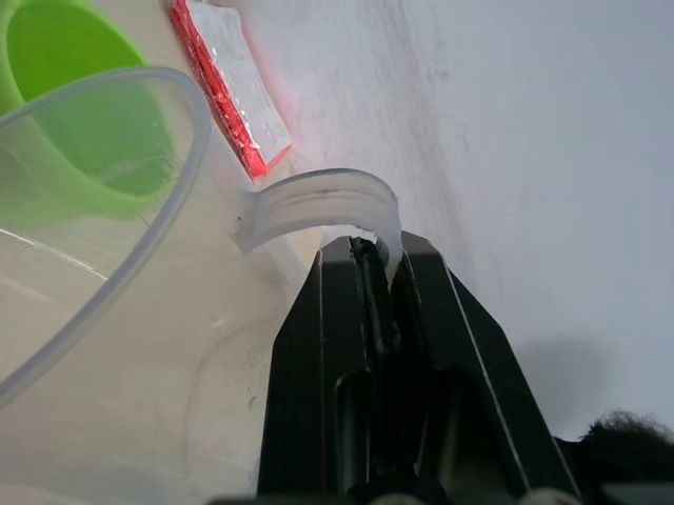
What's the depth of the spot at pixel (225,108) in this frame? I need it in cm. -> roughly 49.5 cm
If I drew a straight line from the spot at pixel (398,332) to the spot at pixel (321,186), how long would it be? I need it in cm. -> roughly 3.3 cm
Next, the distance between the spot at pixel (225,108) and the spot at pixel (617,481). I need it in cm. -> roughly 51.1 cm
Find which of the spot at pixel (362,88) and the spot at pixel (398,332) lies farther from the camera. -> the spot at pixel (362,88)
